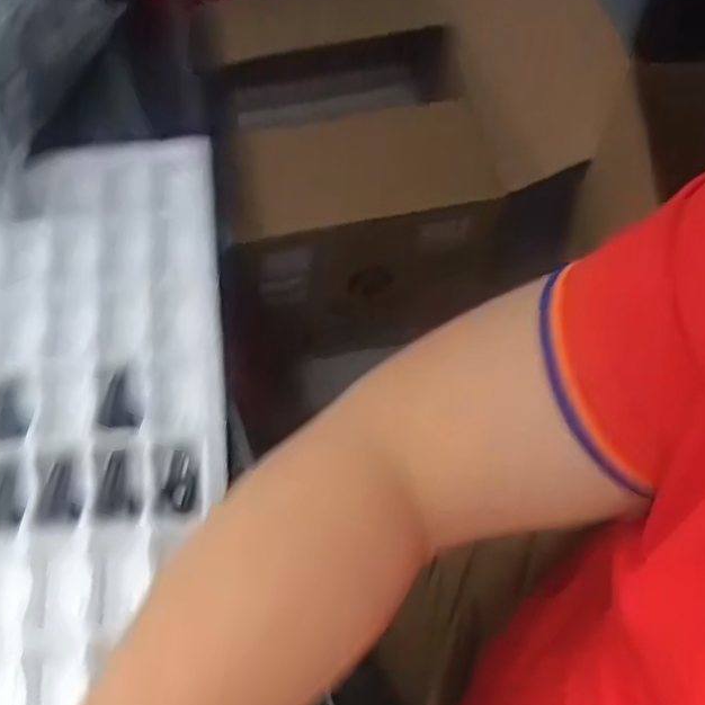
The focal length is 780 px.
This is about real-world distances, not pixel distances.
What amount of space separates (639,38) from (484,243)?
39.1 centimetres

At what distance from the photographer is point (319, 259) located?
3.707 ft

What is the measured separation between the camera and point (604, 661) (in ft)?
1.07

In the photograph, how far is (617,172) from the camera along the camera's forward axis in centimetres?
108.3

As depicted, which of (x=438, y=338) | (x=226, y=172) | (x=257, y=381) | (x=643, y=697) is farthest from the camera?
(x=257, y=381)

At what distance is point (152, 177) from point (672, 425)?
1.131ft

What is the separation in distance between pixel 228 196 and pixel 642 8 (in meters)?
0.69

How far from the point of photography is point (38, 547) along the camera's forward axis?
360 millimetres

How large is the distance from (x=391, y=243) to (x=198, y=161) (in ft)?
2.08

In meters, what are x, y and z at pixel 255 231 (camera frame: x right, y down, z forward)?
(-0.138, -0.164, 1.088)

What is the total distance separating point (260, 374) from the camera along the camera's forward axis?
1.34m

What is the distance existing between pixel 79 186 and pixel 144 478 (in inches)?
8.26

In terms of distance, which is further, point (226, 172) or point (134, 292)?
point (226, 172)

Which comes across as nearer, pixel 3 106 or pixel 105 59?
pixel 3 106

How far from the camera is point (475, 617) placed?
52.3 cm

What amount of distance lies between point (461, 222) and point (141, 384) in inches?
29.14

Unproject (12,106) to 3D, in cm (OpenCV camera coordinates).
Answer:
(-20.2, -14.5, 45.8)

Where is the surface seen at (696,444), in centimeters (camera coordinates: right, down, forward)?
(11.2, 3.1, 26.9)

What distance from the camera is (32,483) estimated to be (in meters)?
0.38

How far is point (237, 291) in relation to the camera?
118.2 centimetres

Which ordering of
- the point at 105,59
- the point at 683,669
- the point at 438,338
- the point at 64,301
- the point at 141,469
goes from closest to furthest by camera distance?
the point at 683,669, the point at 438,338, the point at 141,469, the point at 64,301, the point at 105,59

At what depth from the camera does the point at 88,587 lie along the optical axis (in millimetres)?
350

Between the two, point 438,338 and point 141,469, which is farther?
point 141,469
